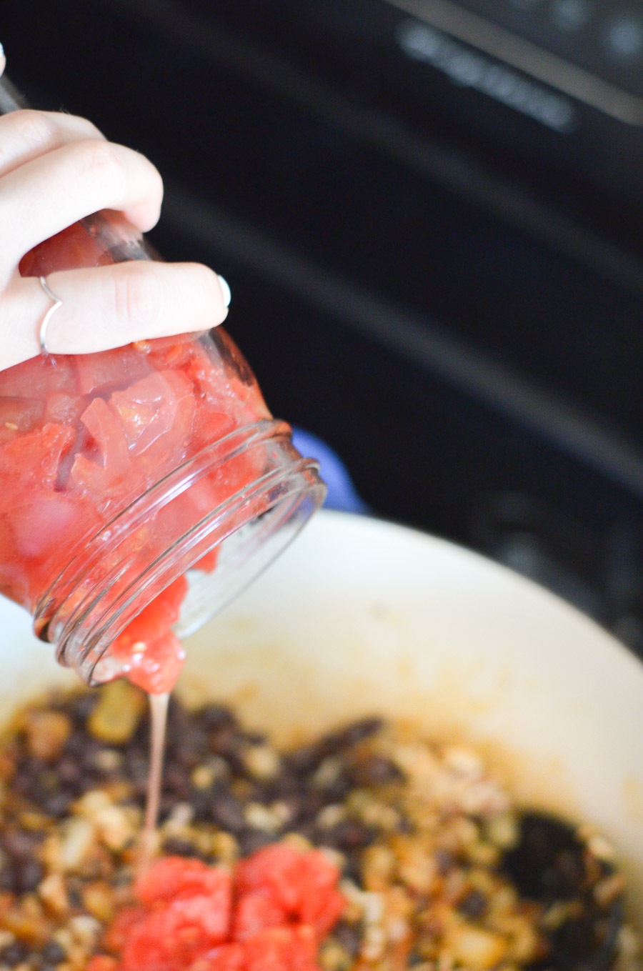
Question: Pick the nearer of the spot at pixel (640,166) and the spot at pixel (1,321).
Answer: The spot at pixel (1,321)

Question: From where this photo was taken, how far away is the silver ring on finger?
Answer: Around 29.5 cm

Question: How far away from the viewer does the spot at pixel (390,24) sit?
Answer: Around 42.2 cm

